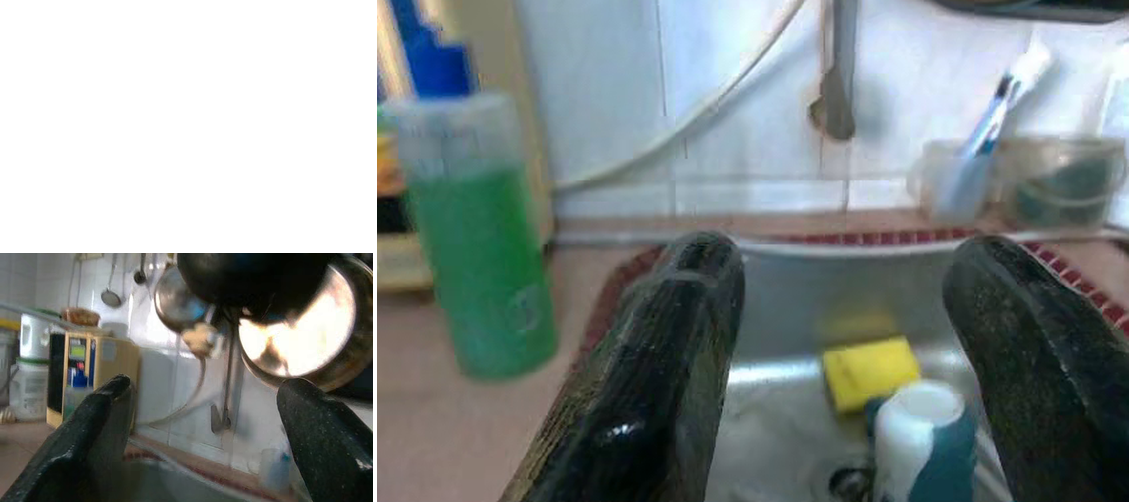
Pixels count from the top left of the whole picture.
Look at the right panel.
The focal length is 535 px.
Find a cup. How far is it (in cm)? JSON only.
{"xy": [923, 456], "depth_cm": 38.9}
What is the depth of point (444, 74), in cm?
27.0
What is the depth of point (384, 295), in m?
0.402
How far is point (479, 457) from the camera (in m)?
0.275
